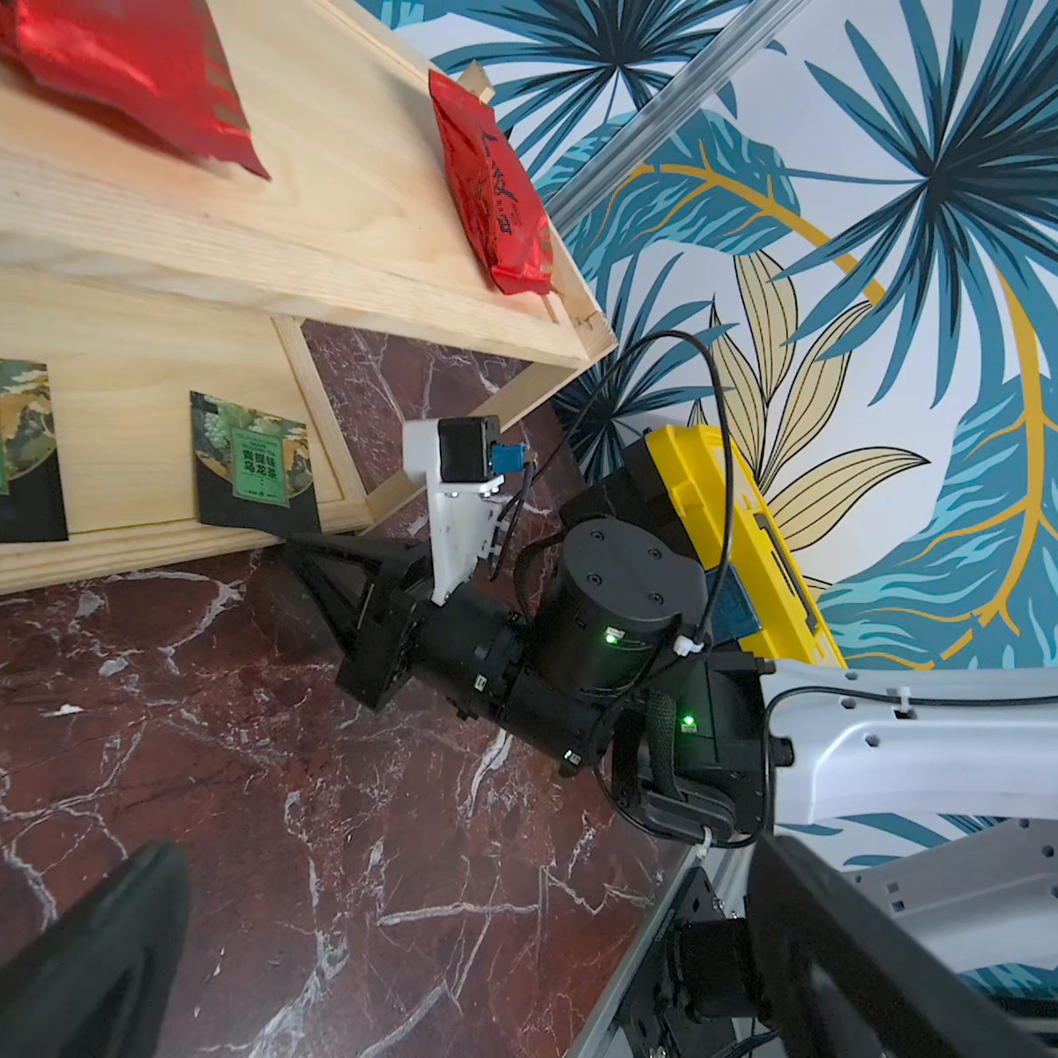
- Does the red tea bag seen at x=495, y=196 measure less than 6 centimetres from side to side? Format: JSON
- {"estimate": true}
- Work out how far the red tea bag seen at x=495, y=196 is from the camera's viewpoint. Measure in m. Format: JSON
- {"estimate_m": 0.267}
